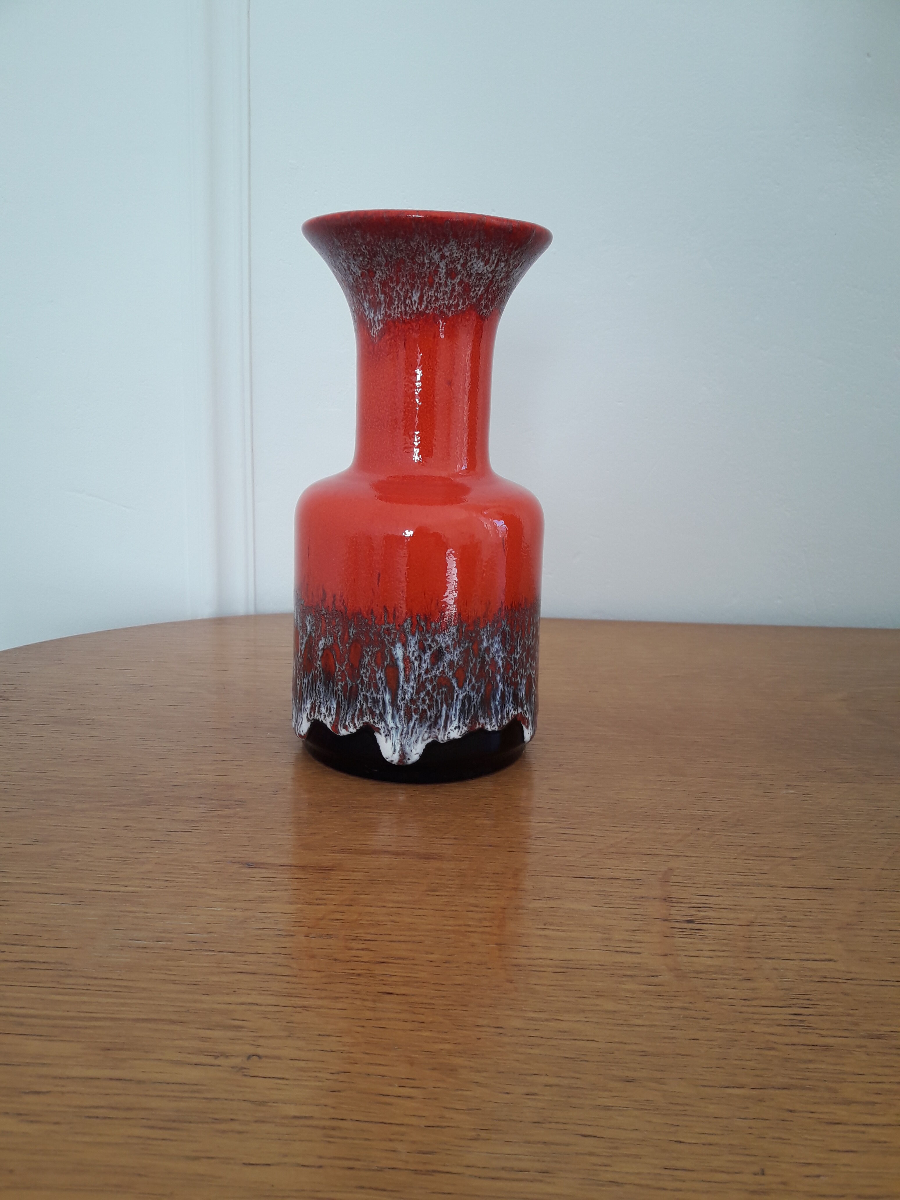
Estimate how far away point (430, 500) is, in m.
0.368
